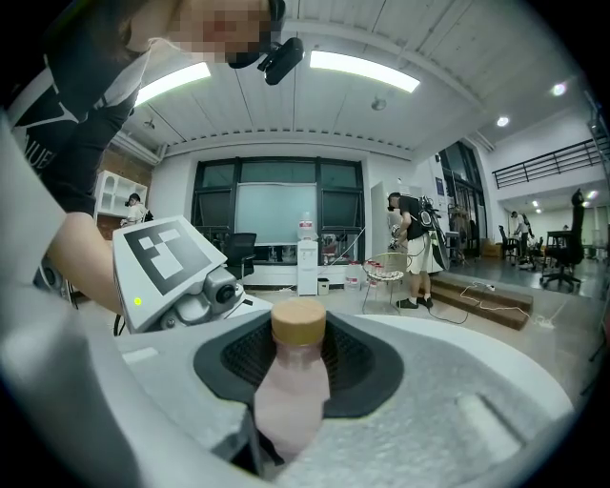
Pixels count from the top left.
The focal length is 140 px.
Q1. I need to know if the surface at (213, 196) is closer than 6m to the camera. Yes or no?
A1. Yes

Q2. I need to know if the surface at (278, 128) is closer than 1m to the camera. Yes or no?
A2. No

Q3. I need to know if the surface at (217, 234) is closer than 1.9m to the camera. Yes or no?
A3. No

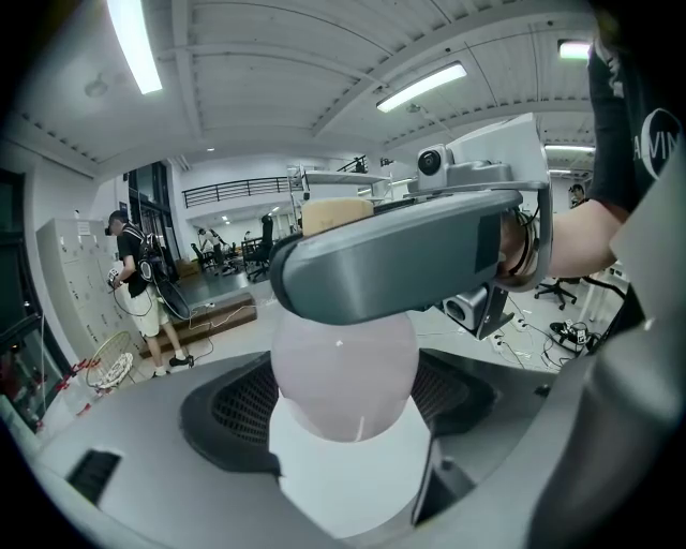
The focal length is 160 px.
Q4. I need to know if the surface at (252, 199) is closer than 5m to the camera. Yes or no?
A4. No

Q5. I need to know if the surface at (308, 131) is closer than 4m to the camera. Yes or no?
A5. Yes

Q6. I need to know if the surface at (413, 160) is closer than 2m to the camera. Yes or no?
A6. No

